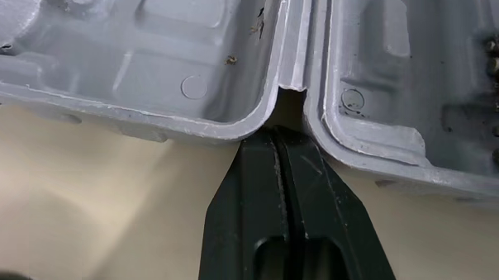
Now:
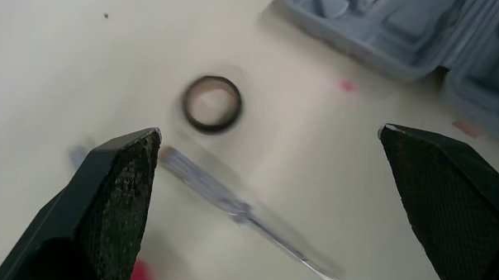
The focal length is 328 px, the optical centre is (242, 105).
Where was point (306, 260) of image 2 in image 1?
out of view
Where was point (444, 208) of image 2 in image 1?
on the gripper
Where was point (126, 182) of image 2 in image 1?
on the gripper
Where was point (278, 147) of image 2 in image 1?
out of view
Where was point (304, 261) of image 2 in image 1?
out of view
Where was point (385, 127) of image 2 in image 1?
on the gripper
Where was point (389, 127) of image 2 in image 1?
on the gripper
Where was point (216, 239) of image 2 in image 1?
out of view
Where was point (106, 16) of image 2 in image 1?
out of view
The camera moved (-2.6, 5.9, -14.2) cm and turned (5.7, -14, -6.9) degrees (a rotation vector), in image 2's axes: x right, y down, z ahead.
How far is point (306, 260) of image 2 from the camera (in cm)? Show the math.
Same point in image 1: out of view, so can't triangulate
Estimated depth ≈ 16.1 cm
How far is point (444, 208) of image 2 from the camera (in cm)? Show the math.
Same point in image 1: it moves with the camera, so can't triangulate
Estimated depth ≈ 7.3 cm
